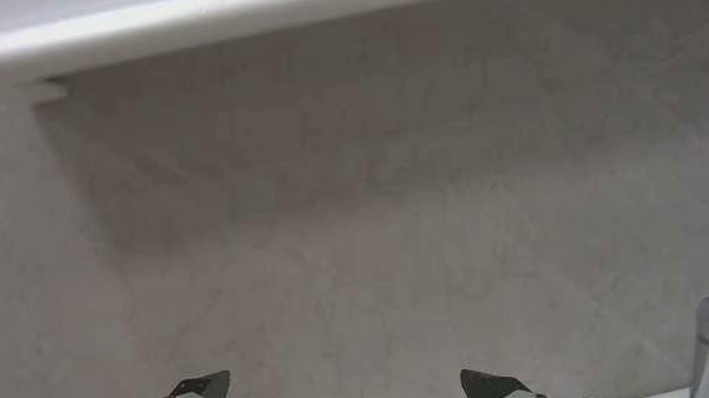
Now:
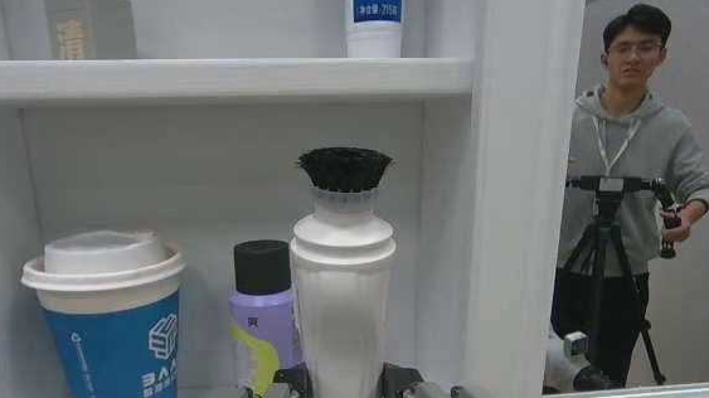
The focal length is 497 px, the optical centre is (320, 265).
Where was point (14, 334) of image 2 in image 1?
out of view
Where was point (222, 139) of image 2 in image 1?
out of view
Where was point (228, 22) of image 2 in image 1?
out of view
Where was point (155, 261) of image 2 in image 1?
out of view
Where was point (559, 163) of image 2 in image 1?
out of view
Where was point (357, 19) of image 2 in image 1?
out of view
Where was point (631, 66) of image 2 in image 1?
out of view
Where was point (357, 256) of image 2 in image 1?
out of view
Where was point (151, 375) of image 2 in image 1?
out of view
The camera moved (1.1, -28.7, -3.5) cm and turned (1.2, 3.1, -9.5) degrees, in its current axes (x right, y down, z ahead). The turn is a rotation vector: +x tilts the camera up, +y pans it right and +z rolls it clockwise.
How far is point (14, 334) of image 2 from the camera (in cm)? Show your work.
In image 1: out of view, so can't triangulate
Estimated depth ≈ 29.0 cm
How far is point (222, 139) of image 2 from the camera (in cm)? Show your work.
In image 1: out of view, so can't triangulate
Estimated depth ≈ 33.7 cm
